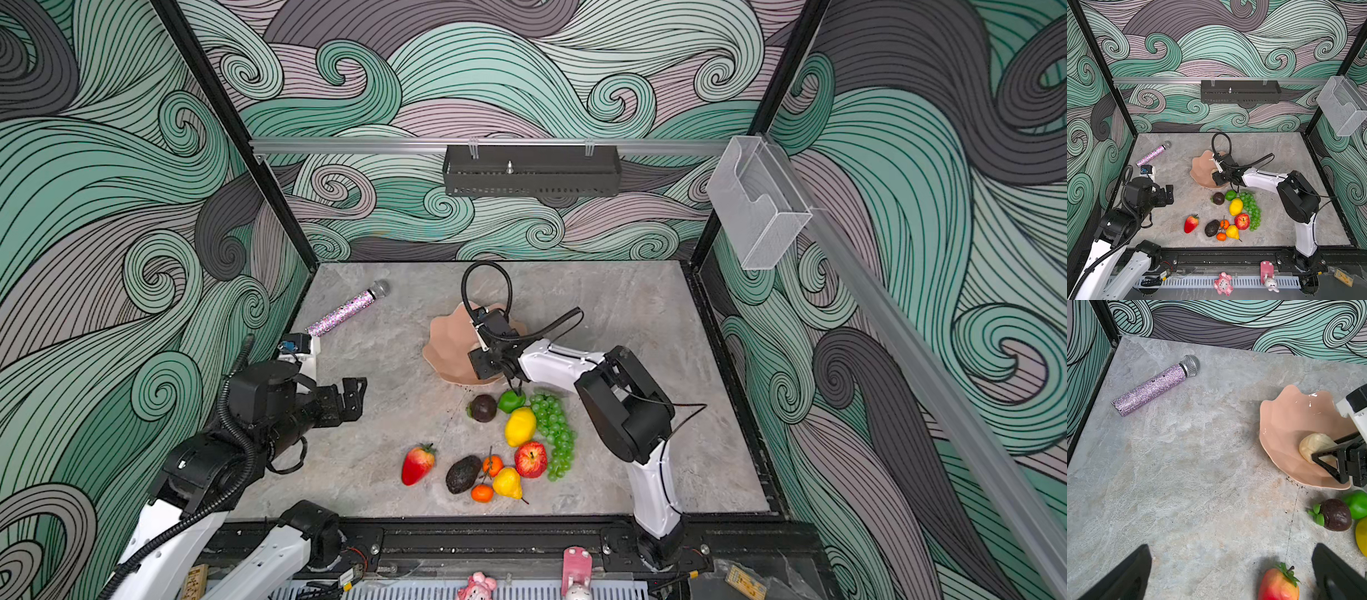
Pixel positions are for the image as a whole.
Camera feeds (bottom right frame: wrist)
the salmon-pink fruit bowl at (1280, 424) left/right of gripper: right
the salmon-pink fruit bowl at (1280, 424) depth along approach from the gripper tips (inches): 13.8
forward end effector travel left to the cream pear at (1314, 445) (inches): 10.3
lateral correction for the cream pear at (1314, 445): right
